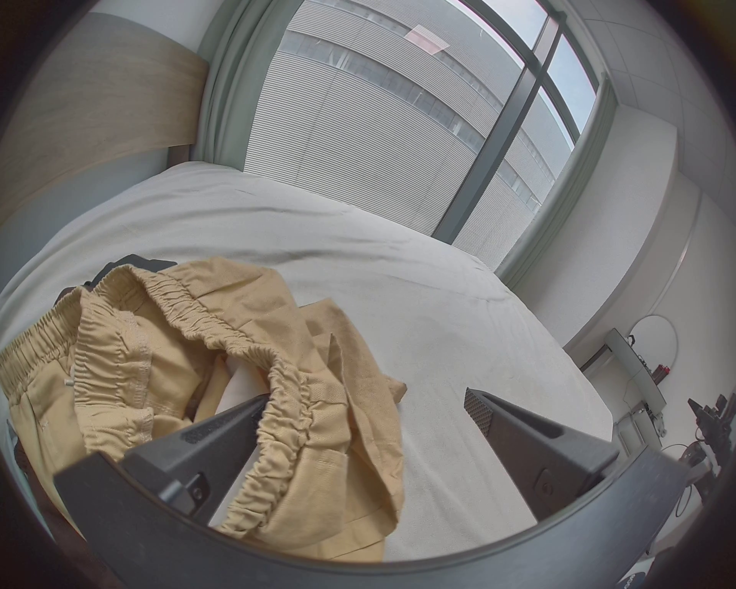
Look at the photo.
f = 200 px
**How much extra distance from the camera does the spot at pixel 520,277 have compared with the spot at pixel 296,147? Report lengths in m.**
0.799

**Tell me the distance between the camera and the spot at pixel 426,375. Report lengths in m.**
0.289

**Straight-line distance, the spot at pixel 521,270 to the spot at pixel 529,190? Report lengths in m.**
0.738

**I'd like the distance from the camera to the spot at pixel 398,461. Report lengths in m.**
0.137

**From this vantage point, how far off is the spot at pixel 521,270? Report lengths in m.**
1.596

